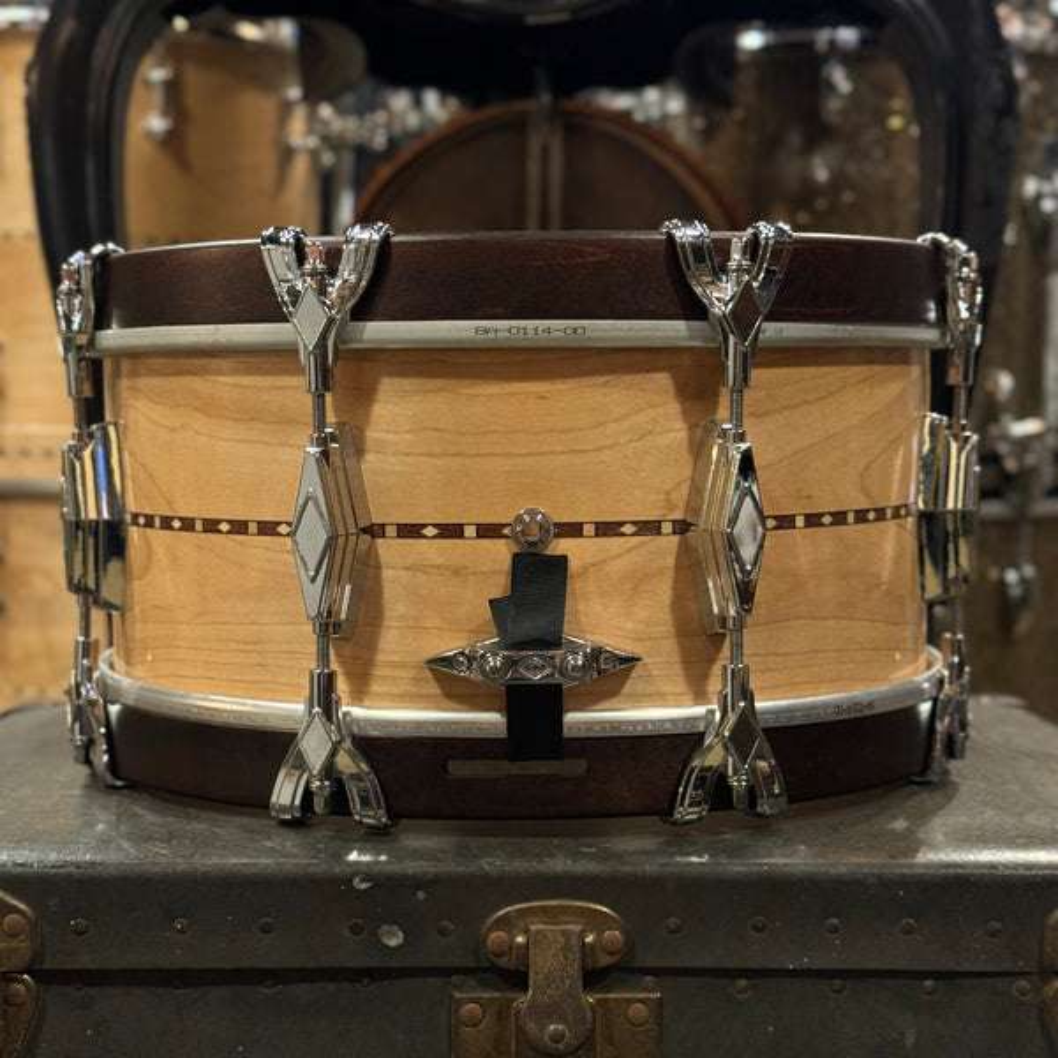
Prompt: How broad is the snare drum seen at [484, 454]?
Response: Around 33.8 cm.

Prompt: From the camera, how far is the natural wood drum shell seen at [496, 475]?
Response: Around 87.3 cm.

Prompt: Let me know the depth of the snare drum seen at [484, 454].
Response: Around 87.2 cm.

